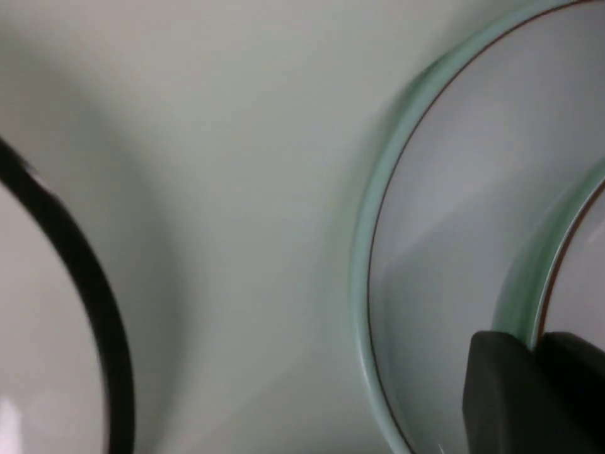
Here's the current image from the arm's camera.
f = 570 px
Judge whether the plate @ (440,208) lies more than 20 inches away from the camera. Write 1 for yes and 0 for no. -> 0
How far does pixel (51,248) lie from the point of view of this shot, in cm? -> 14.8 centimeters
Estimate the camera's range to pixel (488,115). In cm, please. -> 18.3 centimeters
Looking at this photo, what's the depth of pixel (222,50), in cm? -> 17.6 centimeters
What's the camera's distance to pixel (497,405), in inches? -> 3.7 inches
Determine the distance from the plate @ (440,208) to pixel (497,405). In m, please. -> 0.096 meters
